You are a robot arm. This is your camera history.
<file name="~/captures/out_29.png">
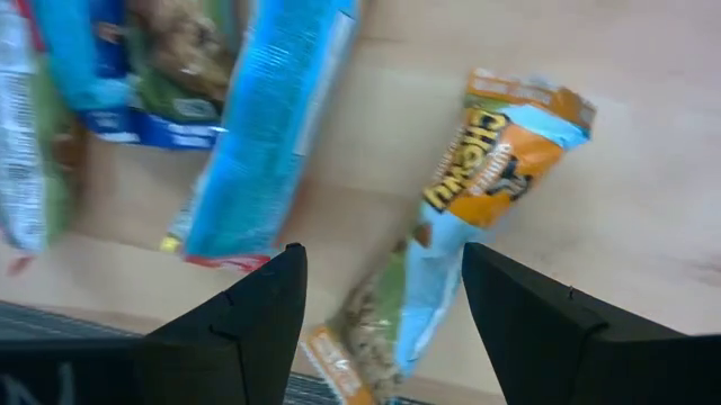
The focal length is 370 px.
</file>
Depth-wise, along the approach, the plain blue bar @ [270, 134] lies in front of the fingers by 2 centimeters.
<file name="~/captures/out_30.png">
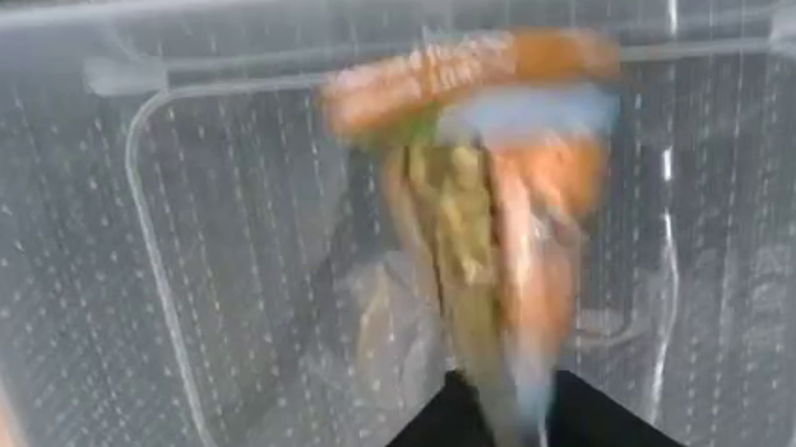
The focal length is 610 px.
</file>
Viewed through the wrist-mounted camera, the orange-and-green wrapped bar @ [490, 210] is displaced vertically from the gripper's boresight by 3 centimeters up.
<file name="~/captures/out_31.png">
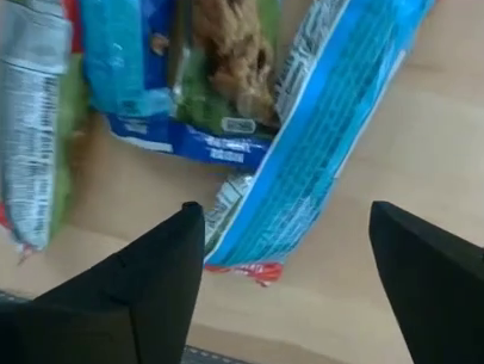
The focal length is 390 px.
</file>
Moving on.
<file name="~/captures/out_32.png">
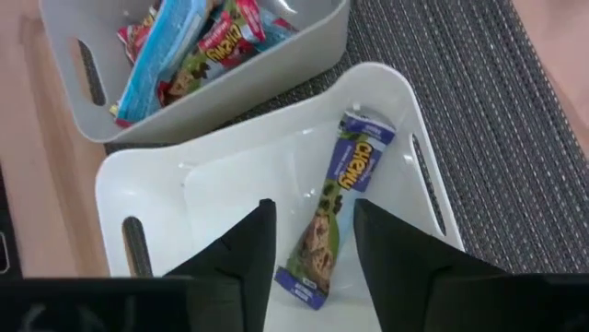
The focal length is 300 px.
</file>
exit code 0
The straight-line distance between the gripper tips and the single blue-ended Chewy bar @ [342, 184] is 9 centimeters.
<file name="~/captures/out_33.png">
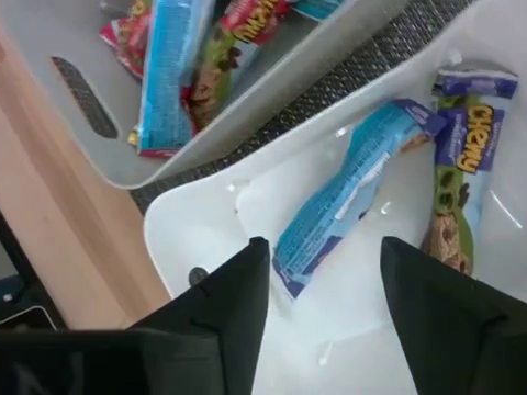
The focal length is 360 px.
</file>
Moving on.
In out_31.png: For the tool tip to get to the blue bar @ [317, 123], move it 1 centimeter to the right, 2 centimeters up and 2 centimeters forward.
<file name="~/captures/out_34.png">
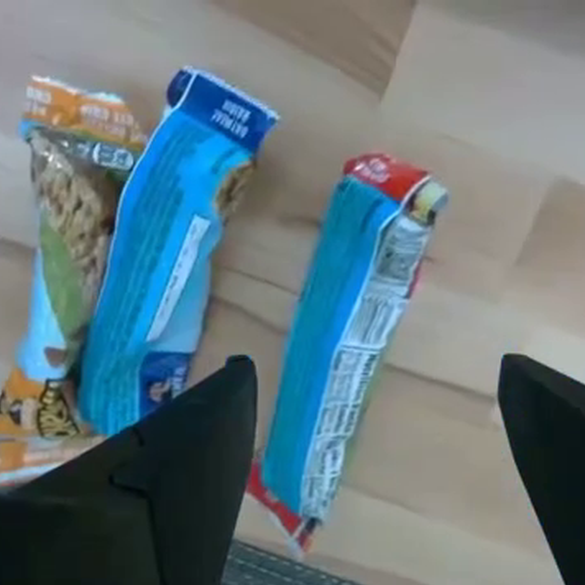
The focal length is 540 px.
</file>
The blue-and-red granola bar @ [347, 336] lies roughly 5 centimeters from the fingertips.
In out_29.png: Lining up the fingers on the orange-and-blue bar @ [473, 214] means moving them 2 centimeters to the right and 1 centimeter up.
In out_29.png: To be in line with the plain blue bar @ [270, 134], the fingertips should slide 4 centimeters to the left.
